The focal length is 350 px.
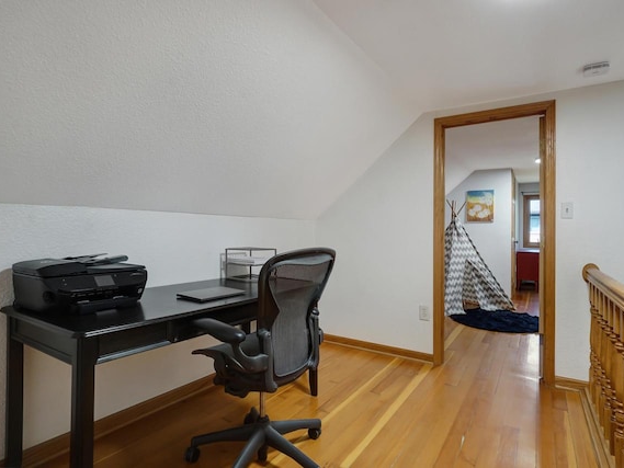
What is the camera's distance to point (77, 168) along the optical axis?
5.20ft

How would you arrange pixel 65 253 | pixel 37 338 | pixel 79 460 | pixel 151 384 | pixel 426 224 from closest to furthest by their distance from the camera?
pixel 79 460 < pixel 37 338 < pixel 65 253 < pixel 151 384 < pixel 426 224

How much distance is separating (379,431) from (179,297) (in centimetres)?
129

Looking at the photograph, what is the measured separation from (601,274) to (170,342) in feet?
7.25

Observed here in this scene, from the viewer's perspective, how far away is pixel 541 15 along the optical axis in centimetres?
160

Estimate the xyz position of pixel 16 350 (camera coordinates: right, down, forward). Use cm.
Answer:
(-125, 49, 152)

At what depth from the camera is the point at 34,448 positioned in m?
1.62

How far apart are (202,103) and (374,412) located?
197 centimetres

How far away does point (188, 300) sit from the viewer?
1.70 metres

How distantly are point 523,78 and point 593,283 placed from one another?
136cm

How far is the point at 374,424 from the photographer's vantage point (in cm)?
197

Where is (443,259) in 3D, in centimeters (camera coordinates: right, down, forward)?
(109, 21, 286)

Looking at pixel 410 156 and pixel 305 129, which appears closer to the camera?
pixel 305 129

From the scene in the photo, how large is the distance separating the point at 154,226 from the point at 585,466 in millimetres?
2504

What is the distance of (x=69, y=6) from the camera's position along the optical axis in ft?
3.64

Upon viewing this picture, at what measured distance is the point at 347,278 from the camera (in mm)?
3332

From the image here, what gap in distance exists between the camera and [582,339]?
2.37 metres

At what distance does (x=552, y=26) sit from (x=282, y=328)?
1.95m

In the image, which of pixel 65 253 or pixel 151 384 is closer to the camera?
pixel 65 253

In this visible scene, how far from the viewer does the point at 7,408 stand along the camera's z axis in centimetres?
154

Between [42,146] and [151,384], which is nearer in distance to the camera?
[42,146]

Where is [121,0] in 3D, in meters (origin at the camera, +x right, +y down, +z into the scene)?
(-0.63, -0.77, 1.18)

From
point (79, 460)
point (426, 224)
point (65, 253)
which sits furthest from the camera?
point (426, 224)
